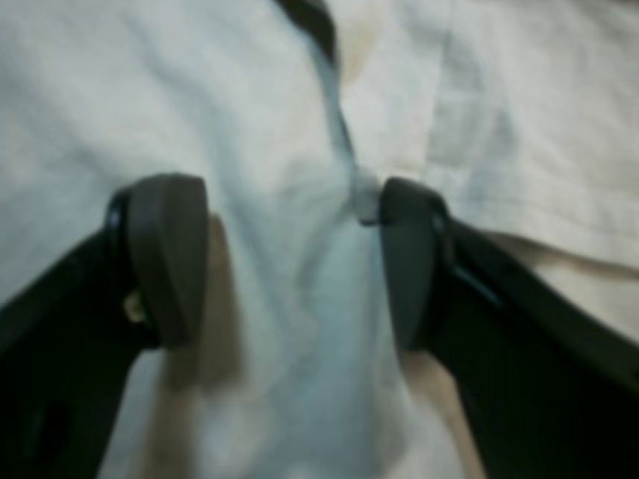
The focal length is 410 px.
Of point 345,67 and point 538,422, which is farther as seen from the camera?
point 345,67

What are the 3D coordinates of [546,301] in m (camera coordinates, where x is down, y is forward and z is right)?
(0.010, 0.069, 0.037)

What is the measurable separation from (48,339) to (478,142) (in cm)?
11.2

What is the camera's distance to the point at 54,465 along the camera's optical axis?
6.5cm

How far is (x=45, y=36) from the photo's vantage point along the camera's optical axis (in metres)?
0.129

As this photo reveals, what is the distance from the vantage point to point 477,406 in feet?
0.262

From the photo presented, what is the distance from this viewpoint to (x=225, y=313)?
0.352 ft

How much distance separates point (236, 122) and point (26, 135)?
0.070 meters

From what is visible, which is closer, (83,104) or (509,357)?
(509,357)

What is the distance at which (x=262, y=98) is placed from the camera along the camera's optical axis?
0.381ft

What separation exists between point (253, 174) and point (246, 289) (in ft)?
0.102

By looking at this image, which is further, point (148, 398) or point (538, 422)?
point (148, 398)

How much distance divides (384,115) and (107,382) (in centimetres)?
9.7

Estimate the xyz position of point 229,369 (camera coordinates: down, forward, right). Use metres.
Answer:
(0.034, 0.105, -0.023)

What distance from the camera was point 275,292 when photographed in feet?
0.352

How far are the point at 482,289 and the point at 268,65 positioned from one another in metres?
0.086

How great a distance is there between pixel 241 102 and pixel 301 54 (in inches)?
0.93

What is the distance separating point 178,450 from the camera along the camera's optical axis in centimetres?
10.1

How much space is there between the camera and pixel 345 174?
11.5cm

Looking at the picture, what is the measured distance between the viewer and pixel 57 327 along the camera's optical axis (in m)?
0.066

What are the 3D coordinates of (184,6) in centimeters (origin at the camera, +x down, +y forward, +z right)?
(-7.8, 13.3, -4.5)
